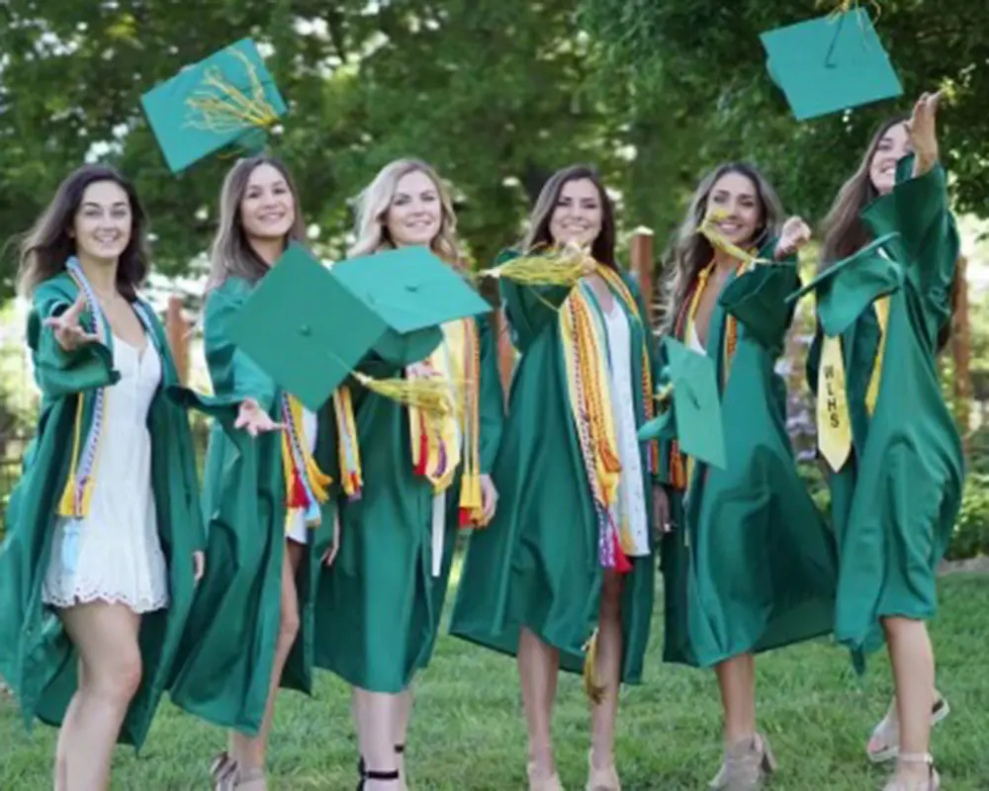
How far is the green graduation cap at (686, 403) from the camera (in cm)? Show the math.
Edges: (666, 337), (724, 469)
Physical size ≈ 36.8 cm
Apparent size = √((724 - 666)² + (469 - 337)²) = 144 px
Focal length ≈ 3220 px
Distance = focal length · physical size / apparent size = 3220 · 36.8 / 144 = 822.9 cm
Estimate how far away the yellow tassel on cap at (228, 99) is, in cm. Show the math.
Edges: (185, 103), (271, 103)
Physical size ≈ 23.2 cm
Apparent size = 271 - 185 = 86 px
Distance = focal length · physical size / apparent size = 3220 · 23.2 / 86 = 868.7 cm
